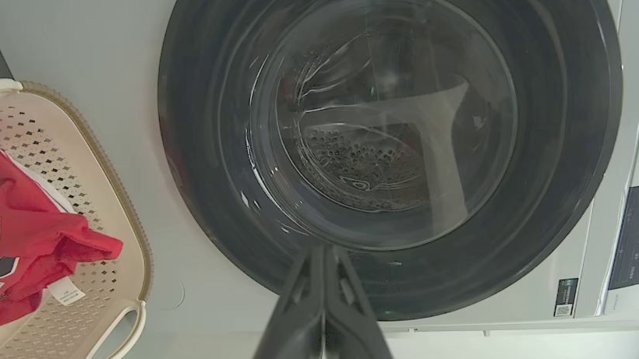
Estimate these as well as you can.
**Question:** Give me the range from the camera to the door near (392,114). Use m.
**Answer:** 0.455 m.

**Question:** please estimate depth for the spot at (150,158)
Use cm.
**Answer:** 45.6 cm.

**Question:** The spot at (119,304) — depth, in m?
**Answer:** 0.454 m.

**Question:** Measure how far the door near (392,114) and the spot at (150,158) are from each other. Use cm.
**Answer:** 28.9 cm.

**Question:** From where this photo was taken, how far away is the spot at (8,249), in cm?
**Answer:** 30.6 cm.

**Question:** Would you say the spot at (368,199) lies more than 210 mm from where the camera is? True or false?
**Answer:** True.

